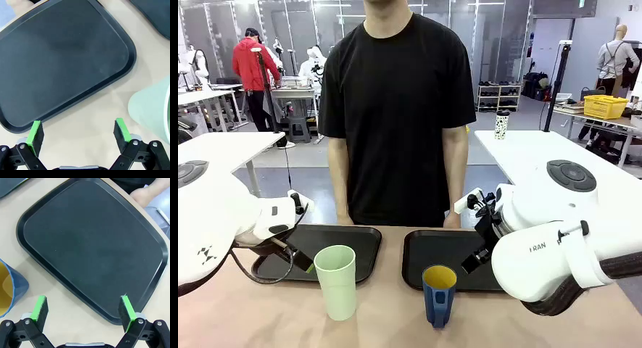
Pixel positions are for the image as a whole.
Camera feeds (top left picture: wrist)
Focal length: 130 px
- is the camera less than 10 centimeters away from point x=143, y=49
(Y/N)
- N
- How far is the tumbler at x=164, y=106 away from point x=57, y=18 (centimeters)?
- 29.1 centimeters
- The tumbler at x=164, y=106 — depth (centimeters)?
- 9.2 centimeters
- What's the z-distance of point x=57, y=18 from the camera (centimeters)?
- 27.9 centimeters
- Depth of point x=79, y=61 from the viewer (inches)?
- 10.2 inches
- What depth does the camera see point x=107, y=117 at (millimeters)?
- 244 millimeters
